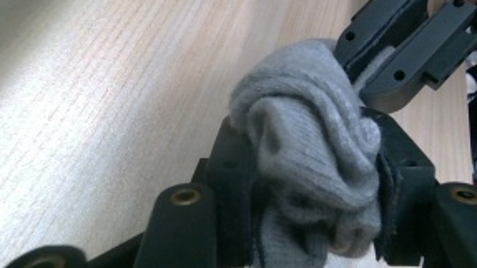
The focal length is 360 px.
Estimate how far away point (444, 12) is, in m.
0.103
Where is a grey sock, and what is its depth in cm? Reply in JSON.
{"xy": [296, 104], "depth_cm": 7.6}
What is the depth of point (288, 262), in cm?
7.7
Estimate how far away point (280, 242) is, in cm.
7.8
